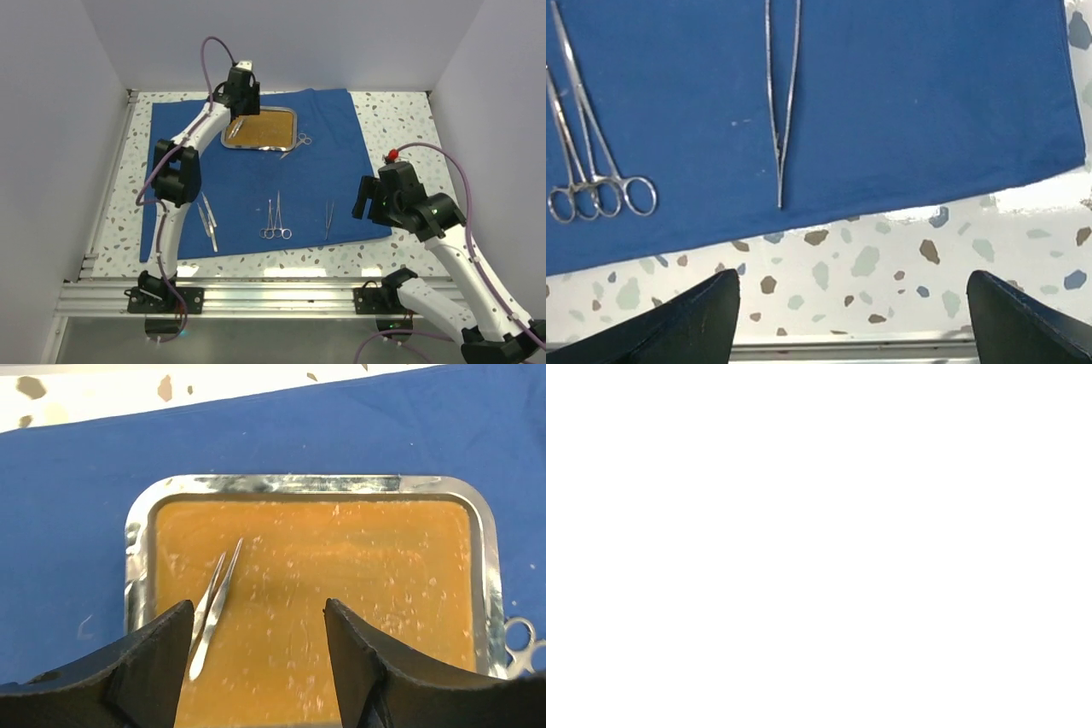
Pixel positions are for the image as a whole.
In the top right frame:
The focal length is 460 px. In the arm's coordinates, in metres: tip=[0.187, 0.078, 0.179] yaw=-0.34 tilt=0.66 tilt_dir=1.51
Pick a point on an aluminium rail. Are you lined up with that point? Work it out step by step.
Aluminium rail: at (825, 348)
Going straight down, the gripper lands at: (907, 198)
Offset right in the image ~ -0.064 m
Offset up in the image ~ -0.127 m
Image right, in the arm's axes = (cos(yaw), sin(yaw)) = (cos(-0.34), sin(-0.34)) = (0.943, -0.333)
Image up, in the arm's axes = (-sin(yaw), cos(yaw)) = (0.333, 0.943)
Move = offset right * image right + offset up * image up = -0.064 * (0.943, -0.333) + (-0.127) * (0.333, 0.943) = (-0.103, -0.098) m
Goal = tip + move = (0.187, 0.078) + (-0.103, -0.098) = (0.084, -0.020) m
Distance to move = sqrt((-0.103)**2 + (-0.098)**2) = 0.142 m
Lined up (within 0.02 m)? 0.142 >= 0.02, so no
